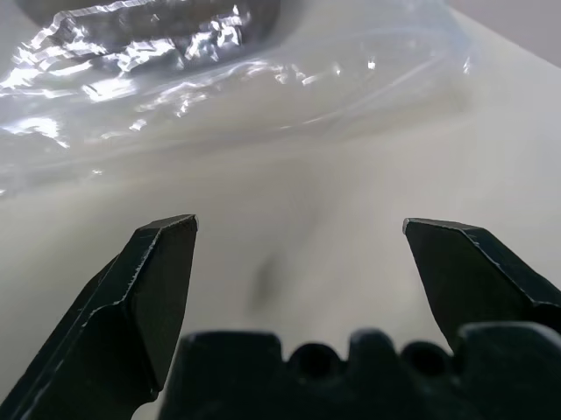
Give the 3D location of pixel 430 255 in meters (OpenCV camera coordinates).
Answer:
(0.039, 0.012, 0.088)

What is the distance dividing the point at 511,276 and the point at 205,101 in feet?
0.562

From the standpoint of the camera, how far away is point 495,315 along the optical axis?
0.211 ft

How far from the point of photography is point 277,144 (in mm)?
185

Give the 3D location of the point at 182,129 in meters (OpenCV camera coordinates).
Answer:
(-0.049, -0.043, 0.184)

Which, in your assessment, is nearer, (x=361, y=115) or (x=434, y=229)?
(x=434, y=229)

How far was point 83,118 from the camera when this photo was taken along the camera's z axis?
0.592 ft

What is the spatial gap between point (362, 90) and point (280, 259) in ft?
0.389

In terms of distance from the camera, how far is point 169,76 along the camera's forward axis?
0.197 m

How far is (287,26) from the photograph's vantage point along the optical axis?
217 millimetres

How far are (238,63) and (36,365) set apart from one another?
0.629 ft

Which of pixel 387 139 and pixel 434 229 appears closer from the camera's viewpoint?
pixel 434 229

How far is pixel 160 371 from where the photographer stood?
0.217 ft

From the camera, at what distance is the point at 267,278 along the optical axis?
144 mm

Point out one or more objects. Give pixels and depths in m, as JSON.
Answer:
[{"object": "bag", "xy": [220, 79], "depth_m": 0.201}]

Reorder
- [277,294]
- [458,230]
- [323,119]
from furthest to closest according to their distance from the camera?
[323,119]
[277,294]
[458,230]

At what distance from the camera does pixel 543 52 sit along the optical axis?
0.784ft

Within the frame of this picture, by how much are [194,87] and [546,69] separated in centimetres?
23.3
